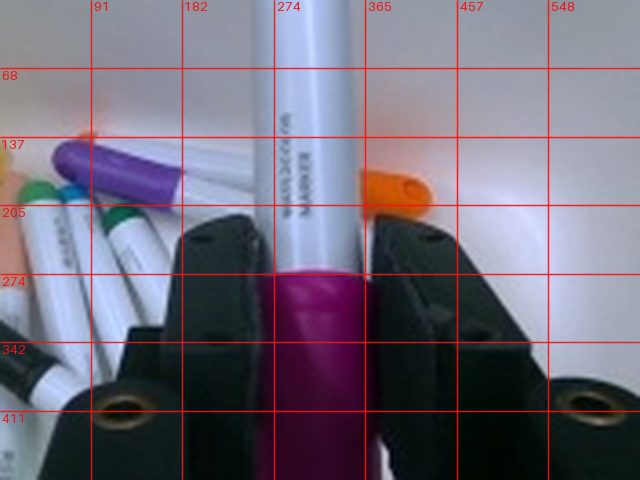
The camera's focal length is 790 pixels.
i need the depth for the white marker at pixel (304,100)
Estimated at 12 centimetres.
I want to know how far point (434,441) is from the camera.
It's about 8 centimetres away.
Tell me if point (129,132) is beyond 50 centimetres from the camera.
No
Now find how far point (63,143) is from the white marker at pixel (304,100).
That's roughly 19 centimetres.
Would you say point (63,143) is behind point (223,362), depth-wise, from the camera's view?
Yes
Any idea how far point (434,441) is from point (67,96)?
roughly 25 centimetres
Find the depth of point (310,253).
It's 11 centimetres away.
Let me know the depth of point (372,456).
Point (372,456) sits about 10 centimetres away.
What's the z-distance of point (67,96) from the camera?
About 29 centimetres from the camera.
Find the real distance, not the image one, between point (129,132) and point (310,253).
Looks like 21 centimetres.
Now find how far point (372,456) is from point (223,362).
They're about 3 centimetres apart.
